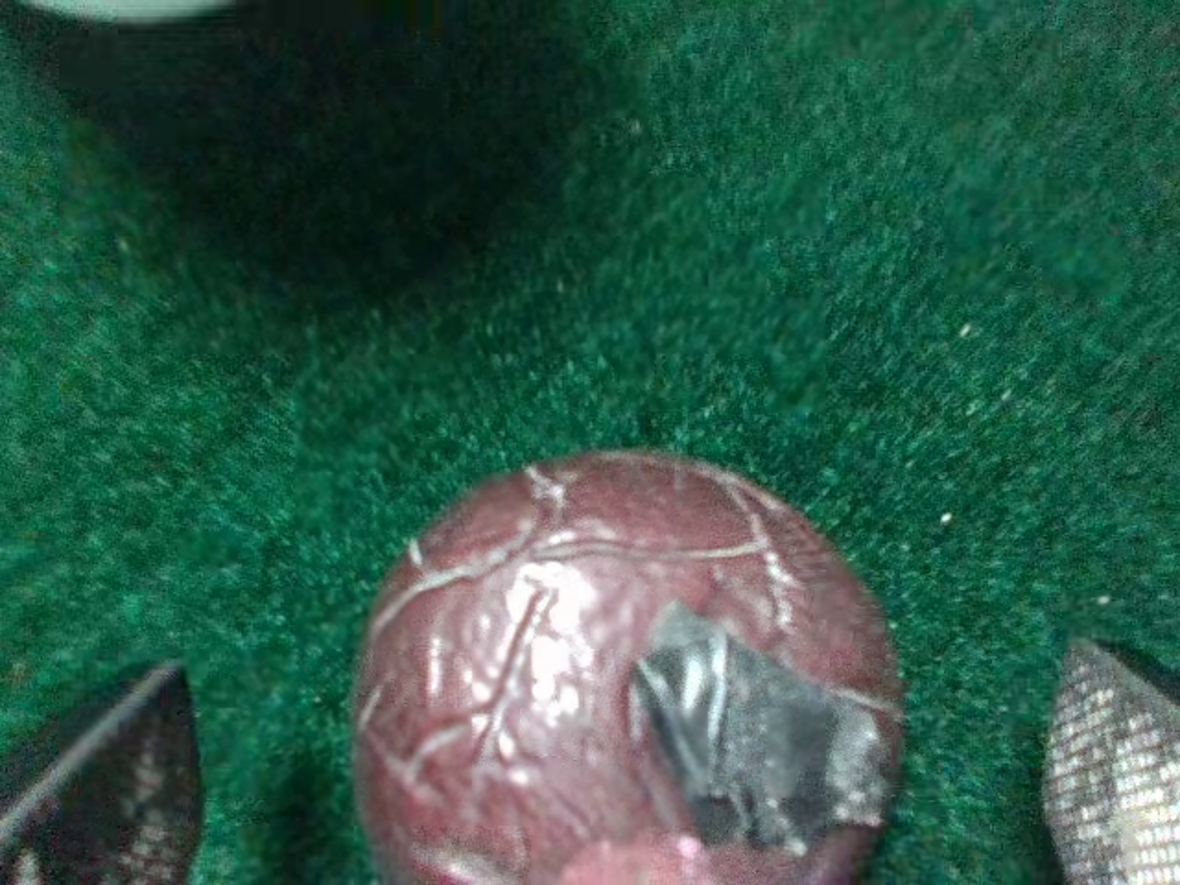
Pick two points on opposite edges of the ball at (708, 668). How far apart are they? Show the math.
Actual size ≈ 5.6 cm
Endpoints: (360, 668), (896, 668)
Size in the image = 896 - 360 = 536 px
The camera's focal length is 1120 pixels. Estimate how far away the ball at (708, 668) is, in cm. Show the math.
Depth = focal length * actual size / size in the image = 1120 * 5.6 / 536 = 11.7 cm
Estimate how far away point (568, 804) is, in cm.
10.3
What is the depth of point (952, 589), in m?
0.160
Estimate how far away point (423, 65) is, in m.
0.161
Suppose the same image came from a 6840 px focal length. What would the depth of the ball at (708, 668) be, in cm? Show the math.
Depth = focal length * actual size / size in the image = 6840 * 5.6 / 536 = 71.5 cm
